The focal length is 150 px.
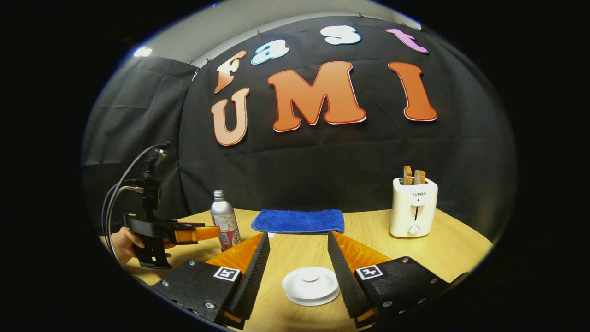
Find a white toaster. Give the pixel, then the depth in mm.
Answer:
(413, 208), 257 mm

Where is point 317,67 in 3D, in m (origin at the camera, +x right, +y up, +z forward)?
(0.088, 0.480, 0.465)

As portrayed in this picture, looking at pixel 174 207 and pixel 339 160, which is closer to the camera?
pixel 339 160

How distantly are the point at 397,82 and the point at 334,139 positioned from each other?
1.257ft

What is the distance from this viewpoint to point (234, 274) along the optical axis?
61mm

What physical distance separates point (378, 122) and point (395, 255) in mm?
471

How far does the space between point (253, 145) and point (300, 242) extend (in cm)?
49.0

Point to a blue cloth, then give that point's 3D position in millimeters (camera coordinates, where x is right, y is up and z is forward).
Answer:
[298,221], at (8, -211, 500)

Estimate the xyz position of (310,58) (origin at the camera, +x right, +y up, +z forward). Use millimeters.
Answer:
(63, 555, 466)

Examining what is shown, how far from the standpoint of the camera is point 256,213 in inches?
26.33

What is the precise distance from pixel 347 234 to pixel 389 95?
0.57 m

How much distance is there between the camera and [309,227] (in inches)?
17.73

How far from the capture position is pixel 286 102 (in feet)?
1.78

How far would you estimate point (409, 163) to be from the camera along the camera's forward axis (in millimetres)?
427

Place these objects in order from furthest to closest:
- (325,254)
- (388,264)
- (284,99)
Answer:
1. (284,99)
2. (325,254)
3. (388,264)

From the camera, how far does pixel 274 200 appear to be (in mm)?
657

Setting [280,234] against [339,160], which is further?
[339,160]

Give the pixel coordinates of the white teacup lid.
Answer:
(310, 286)

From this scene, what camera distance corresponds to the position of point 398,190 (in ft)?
1.00

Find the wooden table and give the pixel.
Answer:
(442,251)

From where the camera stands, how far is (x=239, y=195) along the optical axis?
2.374 ft
